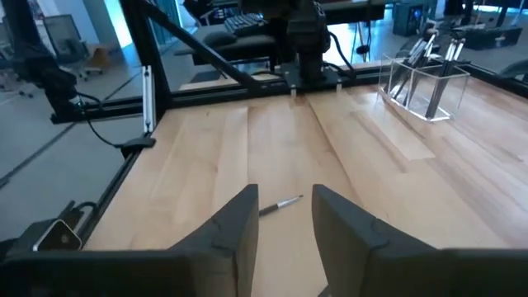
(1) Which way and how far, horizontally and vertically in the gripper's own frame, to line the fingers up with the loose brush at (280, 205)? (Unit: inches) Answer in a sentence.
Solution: In gripper coordinates, pointing the fingers straight at the loose brush at (280, 205) calls for a shift of 0.5 in right and 4.9 in down.
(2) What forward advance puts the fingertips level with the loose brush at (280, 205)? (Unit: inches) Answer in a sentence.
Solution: The remaining forward travel before the fingers are even with the loose brush at (280, 205) is 7.5 in.
